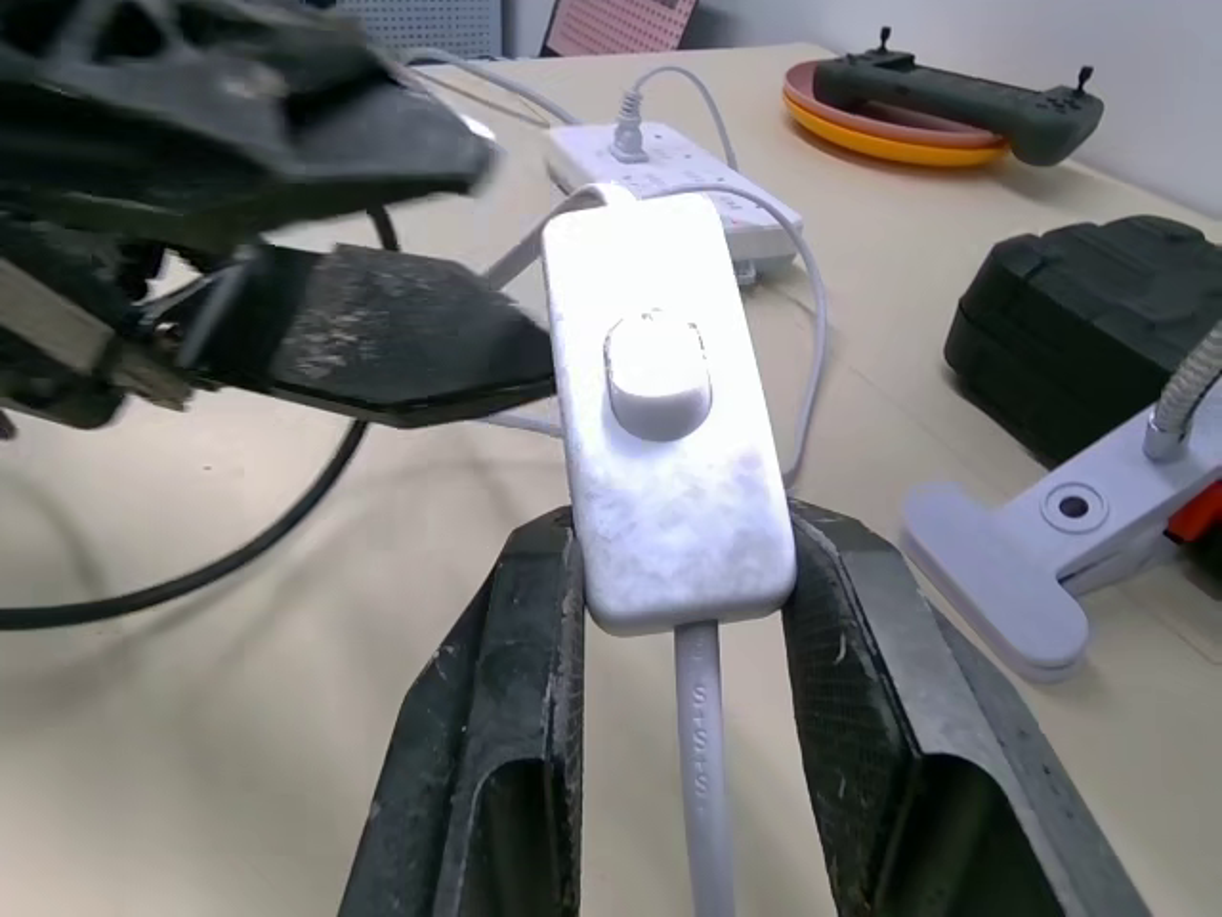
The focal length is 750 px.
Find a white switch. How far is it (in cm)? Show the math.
Pixel: (659, 390)
Opposite edges: (647, 313), (667, 439)
Span in the image = sqrt((667 - 647)**2 + (439 - 313)**2) = 128 px
True span ~ 1.6 cm
Distance from the camera = focal length * true span / span in the image = 750 * 1.6 / 128 = 9.4 cm
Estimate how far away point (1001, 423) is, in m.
0.335
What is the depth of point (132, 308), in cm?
12.3
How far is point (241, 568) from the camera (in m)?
0.232
